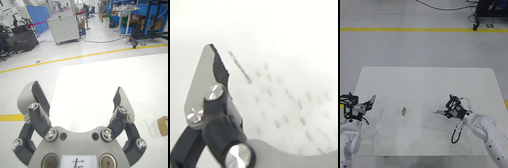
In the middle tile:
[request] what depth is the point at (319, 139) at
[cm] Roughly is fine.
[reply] The camera is 17 centimeters from the point at (319, 139).
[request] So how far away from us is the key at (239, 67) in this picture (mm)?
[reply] Close to 203 millimeters.
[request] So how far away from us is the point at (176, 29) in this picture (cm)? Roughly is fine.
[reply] Somewhere near 23 centimeters.
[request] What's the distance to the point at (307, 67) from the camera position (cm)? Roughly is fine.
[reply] The camera is 19 centimeters from the point at (307, 67).
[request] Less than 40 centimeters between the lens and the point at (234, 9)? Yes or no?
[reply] yes
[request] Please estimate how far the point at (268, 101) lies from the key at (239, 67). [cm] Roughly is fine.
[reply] Somewhere around 5 centimeters.
